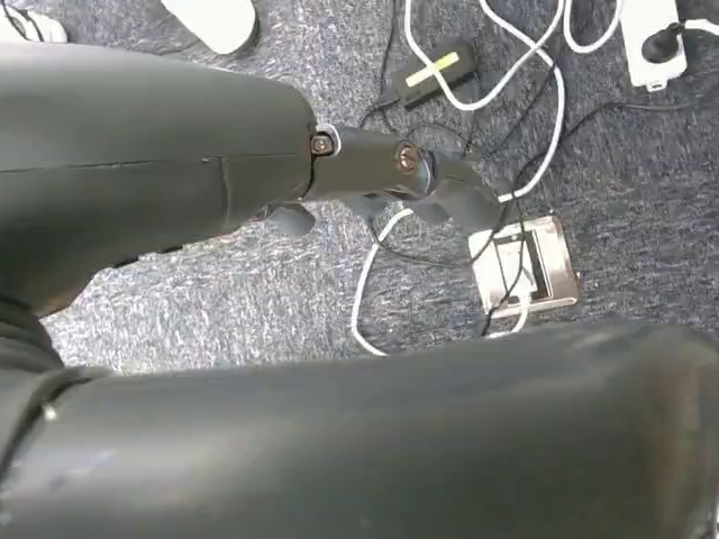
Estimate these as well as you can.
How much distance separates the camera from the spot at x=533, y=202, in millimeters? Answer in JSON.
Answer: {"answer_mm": 249}
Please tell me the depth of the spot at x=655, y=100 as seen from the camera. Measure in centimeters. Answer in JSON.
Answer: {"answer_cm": 23.0}
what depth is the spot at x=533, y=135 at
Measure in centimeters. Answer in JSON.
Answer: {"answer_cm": 24.6}
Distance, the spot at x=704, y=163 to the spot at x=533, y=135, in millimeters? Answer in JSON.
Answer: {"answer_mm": 77}
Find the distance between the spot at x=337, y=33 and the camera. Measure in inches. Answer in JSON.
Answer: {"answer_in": 10.5}
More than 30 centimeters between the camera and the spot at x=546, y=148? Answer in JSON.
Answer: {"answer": false}
